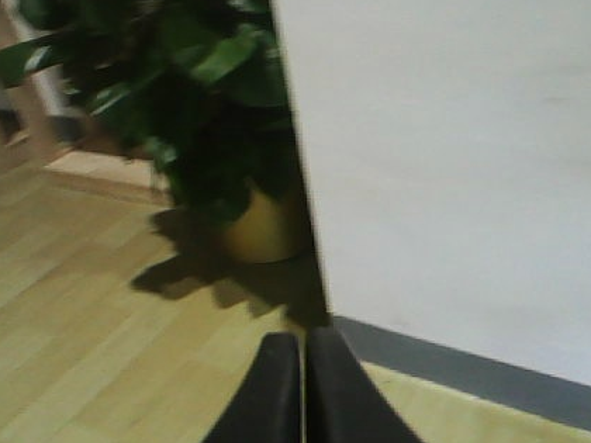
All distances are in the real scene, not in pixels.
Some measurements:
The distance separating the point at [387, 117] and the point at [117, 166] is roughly 59.7 inches.
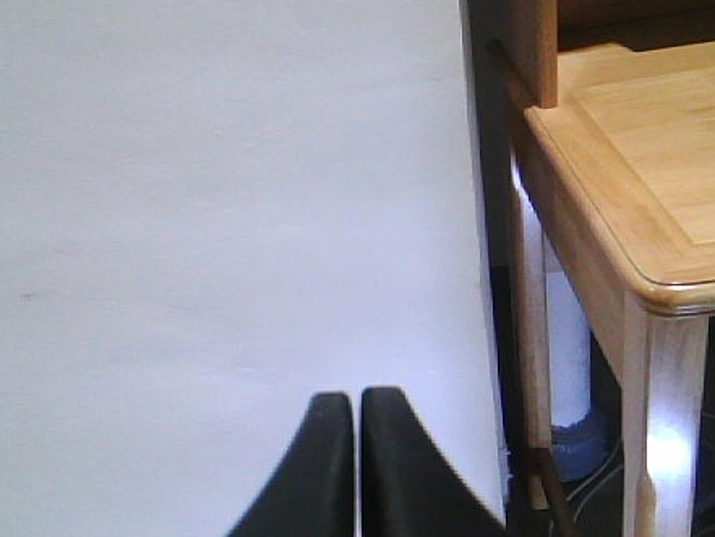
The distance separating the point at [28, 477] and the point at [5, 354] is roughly 6.8 inches.
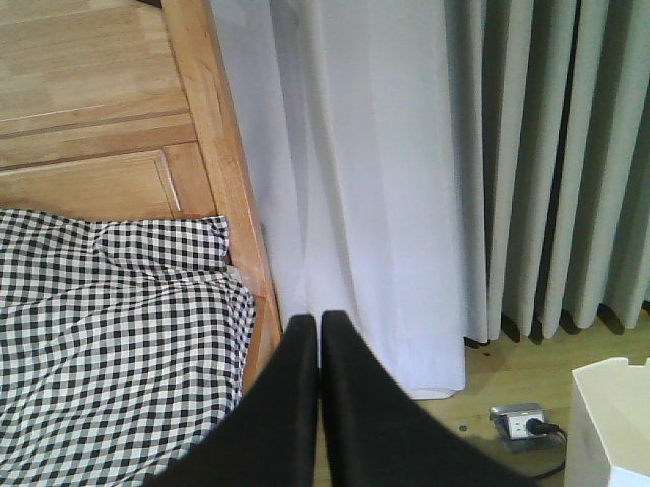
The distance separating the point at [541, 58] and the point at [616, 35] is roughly 5.8 inches.
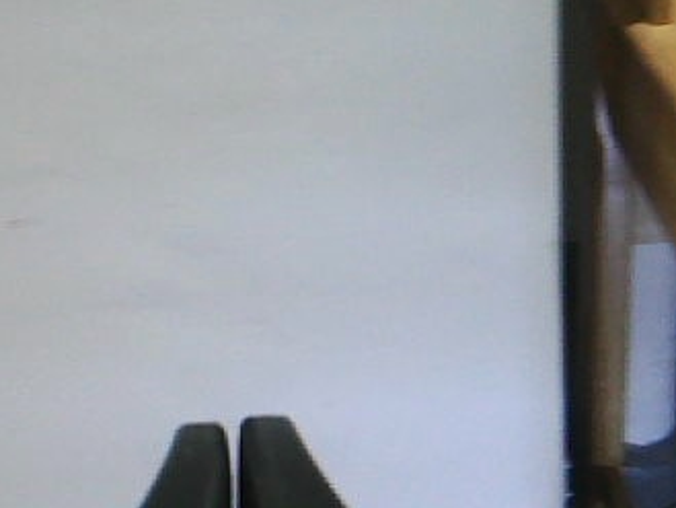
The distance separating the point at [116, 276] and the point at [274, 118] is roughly 8.1 inches.
